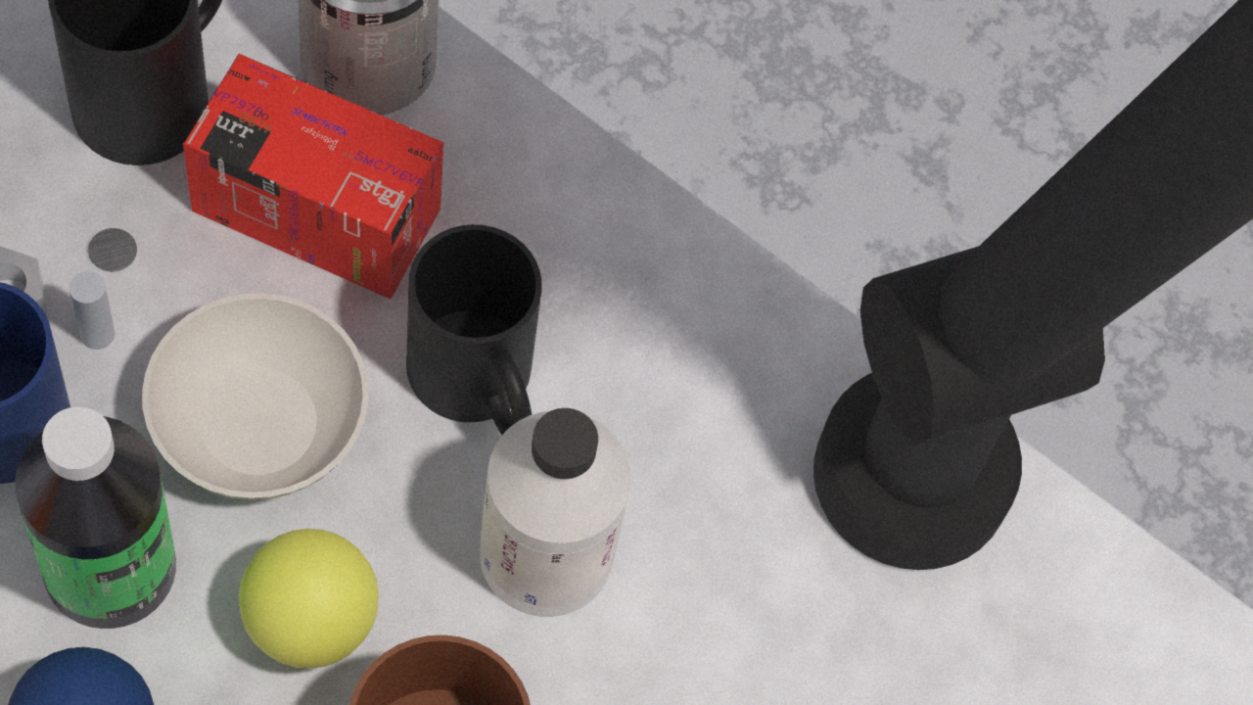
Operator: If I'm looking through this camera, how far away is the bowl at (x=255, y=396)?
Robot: 1.33 m
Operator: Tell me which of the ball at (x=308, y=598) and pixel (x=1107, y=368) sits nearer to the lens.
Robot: The ball at (x=308, y=598)
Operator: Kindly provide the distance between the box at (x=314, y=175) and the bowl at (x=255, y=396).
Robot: 0.12 m
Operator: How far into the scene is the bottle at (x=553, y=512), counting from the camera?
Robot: 1.20 m
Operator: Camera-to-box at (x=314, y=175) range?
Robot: 1.31 m
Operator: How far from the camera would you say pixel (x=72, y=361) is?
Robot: 1.34 m
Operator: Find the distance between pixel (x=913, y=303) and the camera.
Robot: 1.16 m
